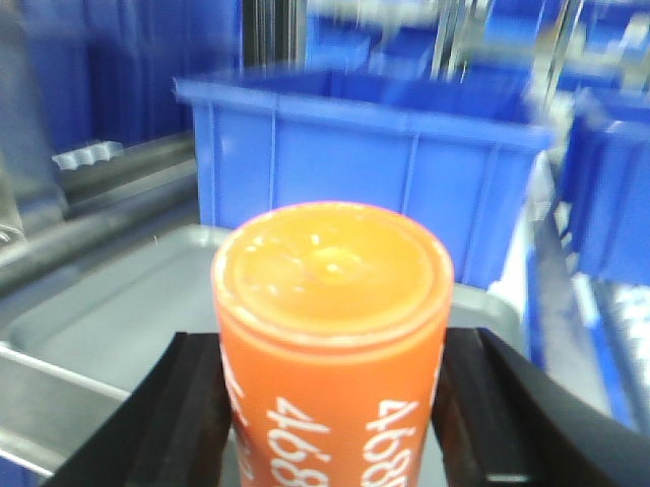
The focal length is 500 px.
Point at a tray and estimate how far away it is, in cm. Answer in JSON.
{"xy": [101, 305], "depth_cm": 41.8}
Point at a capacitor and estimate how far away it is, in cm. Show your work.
Pixel: (333, 305)
Endpoints: (220, 344), (443, 344)
Span in pixels = 443 - 220 = 223 px
Real span: about 3.9 cm
Depth = focal length * real span / span in pixels = 500 * 3.9 / 223 = 8.7 cm
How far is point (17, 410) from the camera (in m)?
0.34
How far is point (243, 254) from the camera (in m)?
0.10
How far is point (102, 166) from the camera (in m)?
0.67
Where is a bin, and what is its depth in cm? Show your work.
Pixel: (355, 161)
Endpoints: (193, 114), (526, 190)
Span in pixels = sqrt((526 - 193)^2 + (190 - 114)^2) = 342 px
Real span: about 32.4 cm
Depth = focal length * real span / span in pixels = 500 * 32.4 / 342 = 47.4 cm
